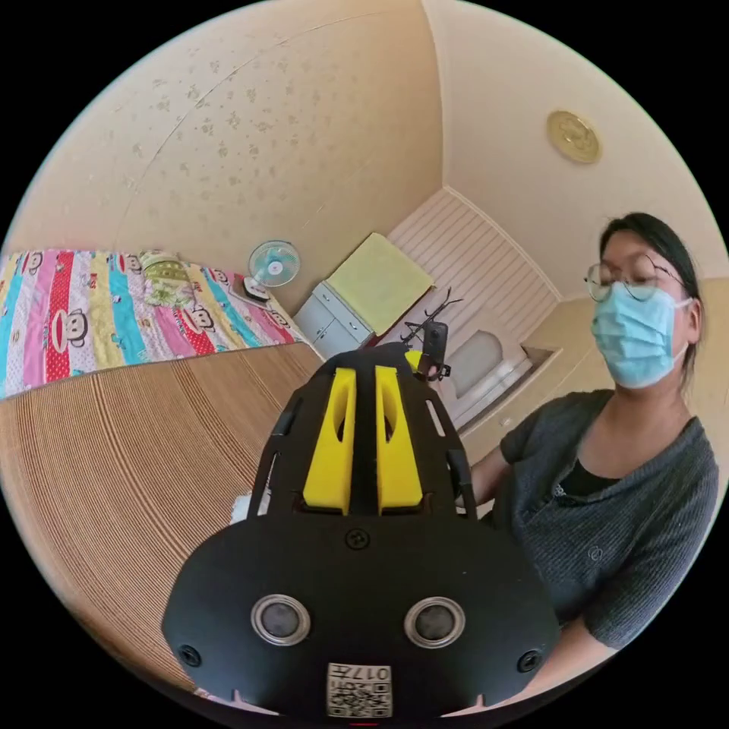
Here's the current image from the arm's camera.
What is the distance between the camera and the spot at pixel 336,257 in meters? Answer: 2.26 m
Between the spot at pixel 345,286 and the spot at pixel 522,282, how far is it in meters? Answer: 2.48 m
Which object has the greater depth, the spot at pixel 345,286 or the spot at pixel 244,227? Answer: the spot at pixel 345,286
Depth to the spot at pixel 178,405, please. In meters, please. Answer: 0.53 m
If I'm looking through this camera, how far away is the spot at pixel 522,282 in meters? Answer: 2.42 m
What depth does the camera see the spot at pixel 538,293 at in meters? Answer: 2.40 m
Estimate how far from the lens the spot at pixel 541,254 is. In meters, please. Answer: 2.07 m
